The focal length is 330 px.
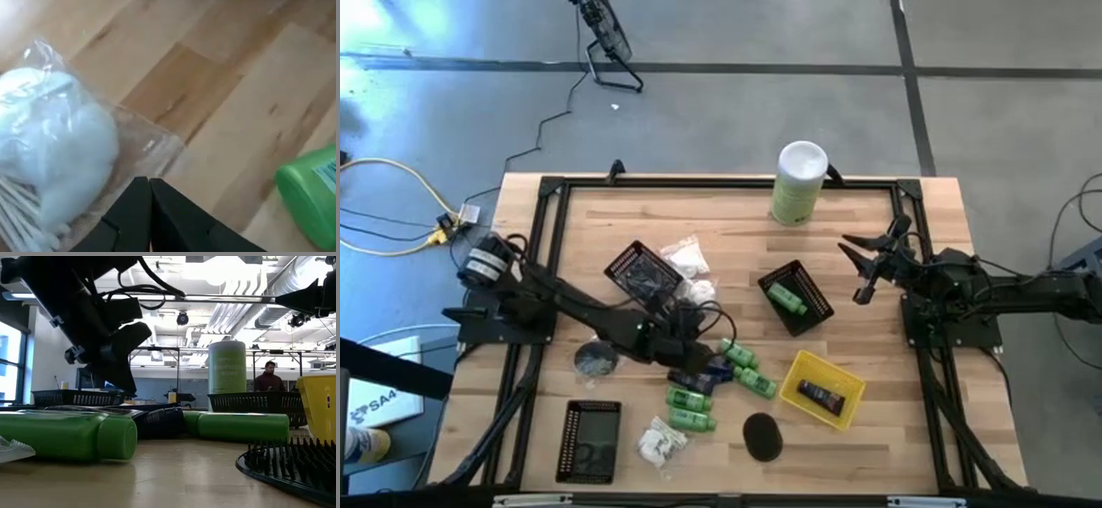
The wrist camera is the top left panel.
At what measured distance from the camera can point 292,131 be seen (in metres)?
0.175

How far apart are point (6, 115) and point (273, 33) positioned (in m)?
0.155

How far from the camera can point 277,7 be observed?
0.697 ft

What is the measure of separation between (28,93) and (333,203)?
137 millimetres

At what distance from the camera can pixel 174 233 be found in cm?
7.0

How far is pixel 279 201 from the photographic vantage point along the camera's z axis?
0.159 meters

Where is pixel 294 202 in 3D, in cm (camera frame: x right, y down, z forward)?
(5.3, 3.3, 14.7)

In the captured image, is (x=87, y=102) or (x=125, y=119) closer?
(x=87, y=102)

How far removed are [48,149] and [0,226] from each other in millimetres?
41

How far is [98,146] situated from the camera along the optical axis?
14.7 centimetres

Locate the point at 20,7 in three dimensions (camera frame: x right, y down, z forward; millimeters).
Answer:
(-98, -80, 210)

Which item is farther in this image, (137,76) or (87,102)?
(137,76)

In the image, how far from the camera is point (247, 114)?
0.586 feet

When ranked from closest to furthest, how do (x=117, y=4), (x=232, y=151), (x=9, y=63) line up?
(x=232, y=151) → (x=9, y=63) → (x=117, y=4)

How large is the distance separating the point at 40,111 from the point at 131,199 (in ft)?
0.270

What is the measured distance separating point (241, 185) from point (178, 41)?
9.1 cm

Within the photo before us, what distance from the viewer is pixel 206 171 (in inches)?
6.46

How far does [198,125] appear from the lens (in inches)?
6.89

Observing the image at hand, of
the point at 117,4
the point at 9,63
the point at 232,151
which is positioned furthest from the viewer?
the point at 117,4

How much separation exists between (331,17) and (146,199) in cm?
17.8

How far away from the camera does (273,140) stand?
17.3 centimetres

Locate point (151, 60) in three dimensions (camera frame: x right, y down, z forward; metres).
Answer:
(-0.010, -0.038, 0.193)
